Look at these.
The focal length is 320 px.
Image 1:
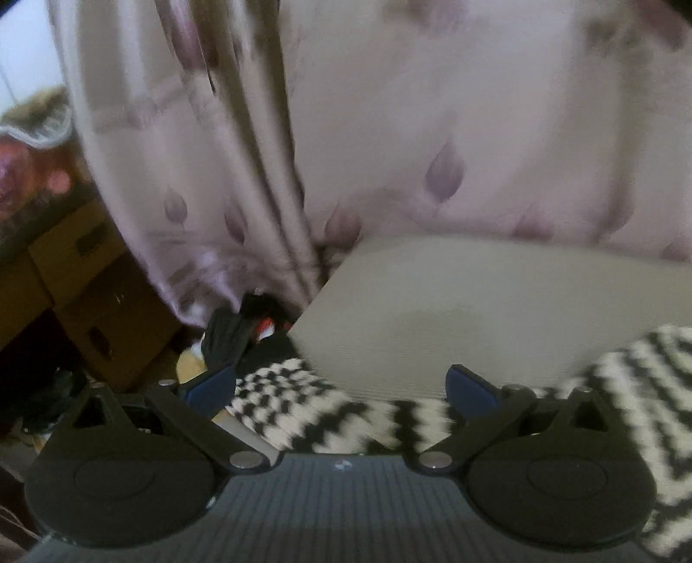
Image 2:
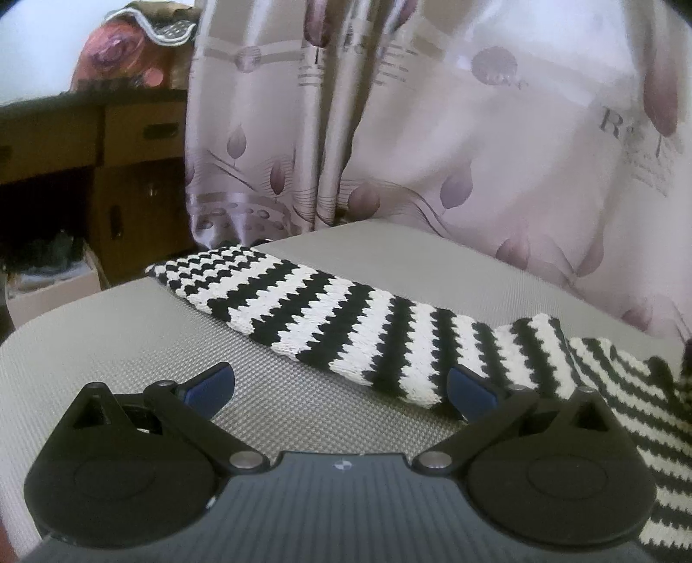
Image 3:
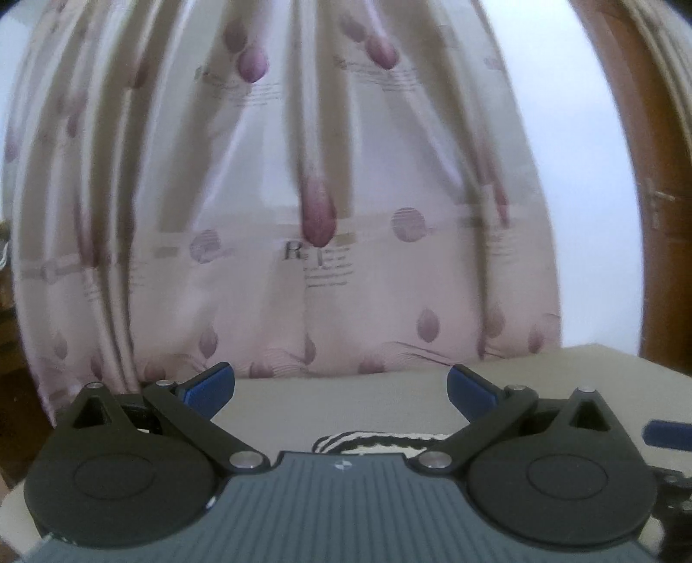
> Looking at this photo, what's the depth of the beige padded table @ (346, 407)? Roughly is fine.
22 inches
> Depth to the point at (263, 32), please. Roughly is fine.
24 inches
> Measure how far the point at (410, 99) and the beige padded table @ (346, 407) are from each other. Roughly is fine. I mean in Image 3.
27 inches
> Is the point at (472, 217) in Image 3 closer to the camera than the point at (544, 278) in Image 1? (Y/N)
N
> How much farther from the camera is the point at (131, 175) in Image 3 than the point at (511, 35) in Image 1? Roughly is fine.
16 inches
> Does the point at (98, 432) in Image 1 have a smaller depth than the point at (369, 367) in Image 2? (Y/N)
Y
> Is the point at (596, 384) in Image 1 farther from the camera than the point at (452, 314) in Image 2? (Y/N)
N
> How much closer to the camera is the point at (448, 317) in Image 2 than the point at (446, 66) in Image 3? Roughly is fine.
12 inches
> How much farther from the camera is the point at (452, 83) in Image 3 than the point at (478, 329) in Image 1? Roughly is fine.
12 inches
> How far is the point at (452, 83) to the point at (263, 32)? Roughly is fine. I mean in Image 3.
19 inches
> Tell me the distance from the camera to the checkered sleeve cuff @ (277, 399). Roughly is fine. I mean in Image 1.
11 inches
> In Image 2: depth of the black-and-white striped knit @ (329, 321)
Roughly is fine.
10 inches
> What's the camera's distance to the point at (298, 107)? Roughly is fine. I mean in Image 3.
23 inches
